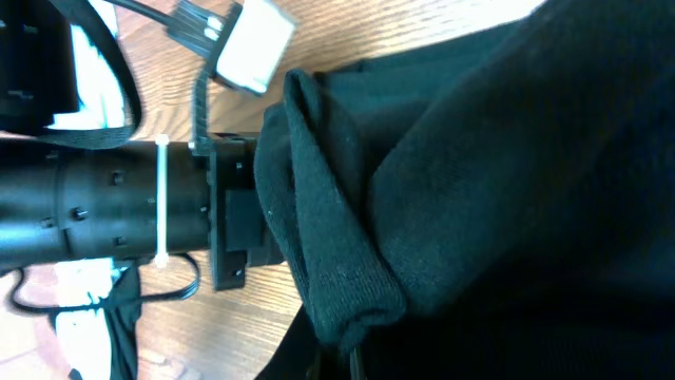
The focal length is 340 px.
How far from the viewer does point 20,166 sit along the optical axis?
0.132m

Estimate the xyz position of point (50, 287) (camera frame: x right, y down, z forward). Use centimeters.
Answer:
(-49.1, 17.1, 58.5)

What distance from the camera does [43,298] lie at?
0.611 m

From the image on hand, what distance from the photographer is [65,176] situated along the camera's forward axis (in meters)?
0.137

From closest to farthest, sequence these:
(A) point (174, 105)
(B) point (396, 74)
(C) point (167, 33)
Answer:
(C) point (167, 33), (B) point (396, 74), (A) point (174, 105)

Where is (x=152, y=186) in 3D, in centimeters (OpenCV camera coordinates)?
(-7.9, -0.1, 14.8)

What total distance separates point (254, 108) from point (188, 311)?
0.775 feet

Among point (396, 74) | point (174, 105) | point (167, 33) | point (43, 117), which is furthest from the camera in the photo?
point (174, 105)

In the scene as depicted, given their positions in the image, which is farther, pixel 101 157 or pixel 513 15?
pixel 513 15

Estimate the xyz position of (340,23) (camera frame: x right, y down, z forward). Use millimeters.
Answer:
(4, -113, 233)

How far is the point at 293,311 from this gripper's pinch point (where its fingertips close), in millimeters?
205

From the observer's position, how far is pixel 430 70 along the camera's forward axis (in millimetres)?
198

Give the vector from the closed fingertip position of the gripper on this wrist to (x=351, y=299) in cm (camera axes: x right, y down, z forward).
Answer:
(0.4, -1.0, -1.7)

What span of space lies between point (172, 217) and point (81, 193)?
0.035 metres

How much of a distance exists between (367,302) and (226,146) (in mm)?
97

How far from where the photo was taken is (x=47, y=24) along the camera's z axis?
0.125 metres

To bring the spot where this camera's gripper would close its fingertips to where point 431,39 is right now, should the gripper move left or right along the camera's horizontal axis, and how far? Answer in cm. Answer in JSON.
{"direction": "right", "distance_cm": 5.8}

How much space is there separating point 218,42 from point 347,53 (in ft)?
0.342

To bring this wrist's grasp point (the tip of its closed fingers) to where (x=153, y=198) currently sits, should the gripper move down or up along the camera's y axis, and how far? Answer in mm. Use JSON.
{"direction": "up", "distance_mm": 30}

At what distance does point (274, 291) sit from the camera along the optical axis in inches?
11.57

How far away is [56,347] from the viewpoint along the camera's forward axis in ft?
1.968

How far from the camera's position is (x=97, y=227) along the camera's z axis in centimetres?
14.2

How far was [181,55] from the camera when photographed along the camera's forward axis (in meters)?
0.328

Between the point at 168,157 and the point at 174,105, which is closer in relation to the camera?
the point at 168,157

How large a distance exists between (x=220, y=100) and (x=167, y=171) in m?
0.171

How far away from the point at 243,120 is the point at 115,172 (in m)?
0.157

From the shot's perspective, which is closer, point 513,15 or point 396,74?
point 513,15
